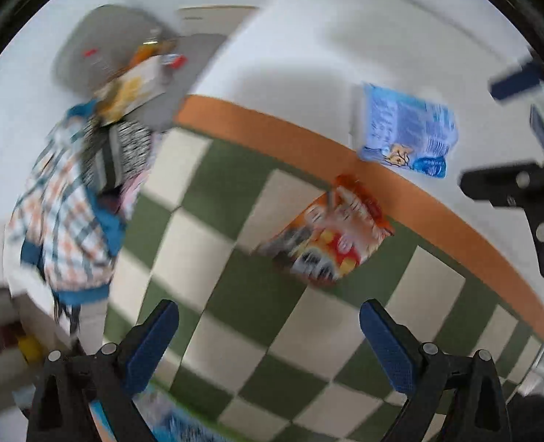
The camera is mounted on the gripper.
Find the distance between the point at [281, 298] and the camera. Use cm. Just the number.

17.9

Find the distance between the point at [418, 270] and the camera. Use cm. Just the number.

15.8

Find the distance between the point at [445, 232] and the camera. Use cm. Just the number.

15.4

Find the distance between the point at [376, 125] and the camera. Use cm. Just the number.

13.8

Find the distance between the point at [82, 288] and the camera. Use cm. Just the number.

61.5

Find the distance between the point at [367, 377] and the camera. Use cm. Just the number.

15.9

